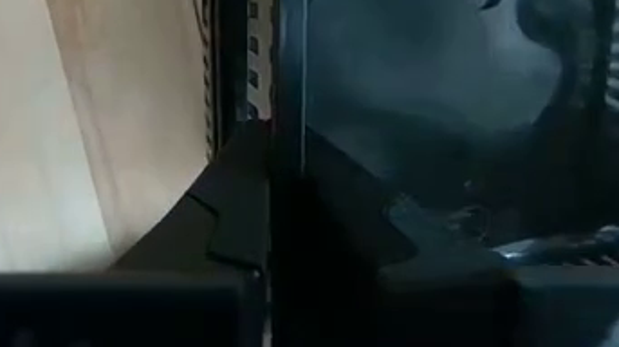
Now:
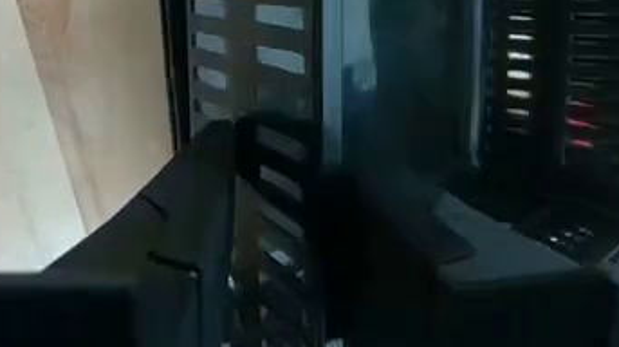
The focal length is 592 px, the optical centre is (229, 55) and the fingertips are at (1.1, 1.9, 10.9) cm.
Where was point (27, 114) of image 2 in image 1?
[44, 75]
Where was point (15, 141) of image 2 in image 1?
[33, 101]
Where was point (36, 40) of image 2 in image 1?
[56, 8]
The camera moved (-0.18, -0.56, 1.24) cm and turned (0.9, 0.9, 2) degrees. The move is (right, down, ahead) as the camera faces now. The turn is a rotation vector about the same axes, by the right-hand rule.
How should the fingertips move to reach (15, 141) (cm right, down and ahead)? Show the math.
Same point in image 1: (33, 101)
Lens distortion: small
Corrected for the turn = (33, 101) rotated by (-0.9, -0.9, -2) degrees = (24, 118)
Disparity in y = 118 - 141 = -23 px
Pixels from centre = 118 - 55 = 63 px
Depth = (focal length * move down - pixels from centre * move ahead) / disparity = (592 * (-0.56) - 63 * 1.24) / (-23) = (-331.52 - 78.12) / (-23) = -409.64 / (-23) = 17.8 cm
Right of the camera = (x - centre x) * depth / focal length = (15 - 229) * 17.8 / 592 = -6.4 cm
Down from the camera = (y - centre y) * depth / focal length = (141 - 55) * 17.8 / 592 = 2.6 cm
Offset = (right, down, depth) - fingertips = (-6.4, 2.6, 17.8) - (1.1, 1.9, 10.9) = (-7.5, 0.7, 6.9) cm
Between the fingers? no
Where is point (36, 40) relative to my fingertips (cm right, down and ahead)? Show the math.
Same point in image 1: (56, 8)
Lens distortion: small
Corrected for the turn = (56, 8) rotated by (-0.9, -0.9, -2) degrees = (45, 23)
Disparity in y = 23 - 40 = -17 px
Pixels from centre = 23 - 55 = -32 px
Depth = (focal length * move down - pixels from centre * move ahead) / disparity = (592 * (-0.56) - (-32) * 1.24) / (-17) = (-331.52 - (-39.68)) / (-17) = -291.84 / (-17) = 17.2 cm
Right of the camera = (x - centre x) * depth / focal length = (36 - 229) * 17.2 / 592 = -5.6 cm
Down from the camera = (y - centre y) * depth / focal length = (40 - 55) * 17.2 / 592 = -0.4 cm
Offset = (right, down, depth) - fingertips = (-5.6, -0.4, 17.2) - (1.1, 1.9, 10.9) = (-6.7, -2.3, 6.3) cm
Between the fingers? no
